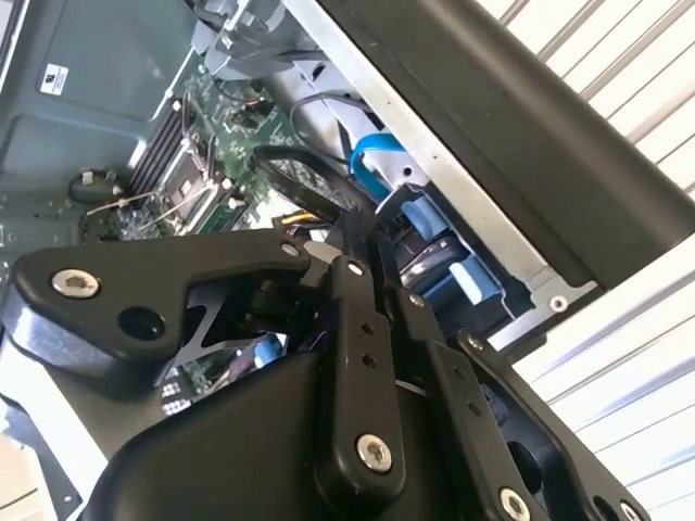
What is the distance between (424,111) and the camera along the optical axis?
5.85 inches

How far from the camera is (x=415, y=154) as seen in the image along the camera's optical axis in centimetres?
15.1

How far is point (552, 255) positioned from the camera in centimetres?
12.7

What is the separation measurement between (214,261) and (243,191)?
337mm

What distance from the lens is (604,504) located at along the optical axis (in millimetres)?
79

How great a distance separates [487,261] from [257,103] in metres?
0.31

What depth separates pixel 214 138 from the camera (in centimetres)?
43.4

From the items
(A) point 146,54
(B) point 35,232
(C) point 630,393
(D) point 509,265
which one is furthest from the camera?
(B) point 35,232

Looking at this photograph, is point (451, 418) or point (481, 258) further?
point (481, 258)

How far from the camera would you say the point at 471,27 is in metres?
0.14

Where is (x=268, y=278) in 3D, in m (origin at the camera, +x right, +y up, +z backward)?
(-0.018, -0.004, -0.102)

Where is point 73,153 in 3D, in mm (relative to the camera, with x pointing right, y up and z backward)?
(-301, 117, -468)

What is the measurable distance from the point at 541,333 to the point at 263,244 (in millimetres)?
89

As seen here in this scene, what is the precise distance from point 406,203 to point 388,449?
0.11m

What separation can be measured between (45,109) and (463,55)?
0.43m

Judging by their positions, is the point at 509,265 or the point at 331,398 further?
the point at 509,265

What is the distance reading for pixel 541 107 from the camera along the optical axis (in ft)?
0.43

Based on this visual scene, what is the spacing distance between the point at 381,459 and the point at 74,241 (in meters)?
0.56

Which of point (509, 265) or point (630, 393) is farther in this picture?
point (630, 393)

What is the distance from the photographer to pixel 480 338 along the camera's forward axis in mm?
120

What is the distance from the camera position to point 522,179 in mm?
131

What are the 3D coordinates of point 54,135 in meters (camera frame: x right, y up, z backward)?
(-0.301, 0.129, -0.438)

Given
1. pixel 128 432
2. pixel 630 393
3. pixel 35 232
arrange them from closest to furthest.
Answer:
pixel 128 432 < pixel 630 393 < pixel 35 232
